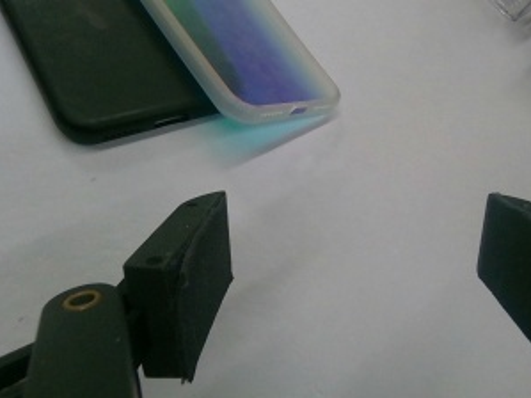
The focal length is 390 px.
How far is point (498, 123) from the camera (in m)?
0.26
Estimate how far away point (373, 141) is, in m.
0.21
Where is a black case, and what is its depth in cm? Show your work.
Location: (118, 86)
Endpoints: (41, 88), (158, 31)
Apparent span = sqrt((158 - 41)^2 + (88 - 31)^2) = 130 px
Actual span: about 5.6 cm
Depth = focal length * actual span / apparent span = 390 * 5.6 / 130 = 16.8 cm
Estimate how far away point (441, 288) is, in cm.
18.3
